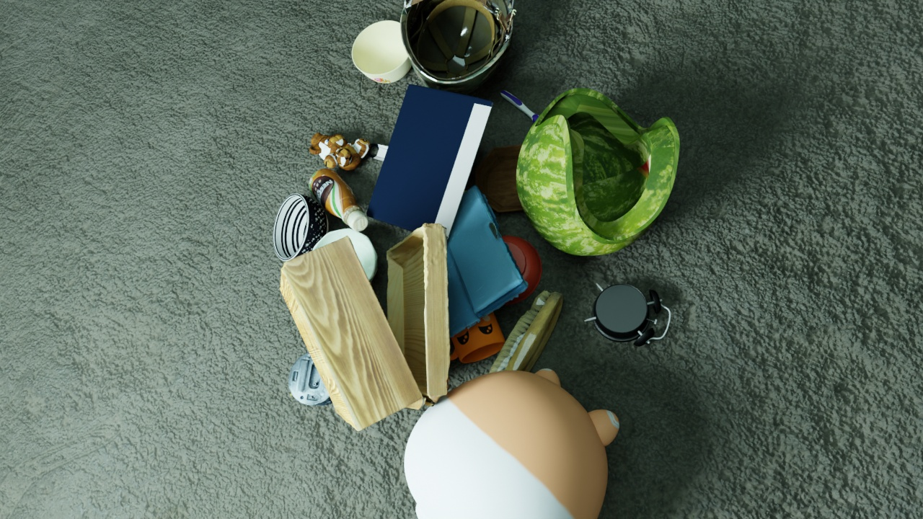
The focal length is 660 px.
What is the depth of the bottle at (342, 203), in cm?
116.1
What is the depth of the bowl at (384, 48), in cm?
125.4
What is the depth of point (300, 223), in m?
1.142
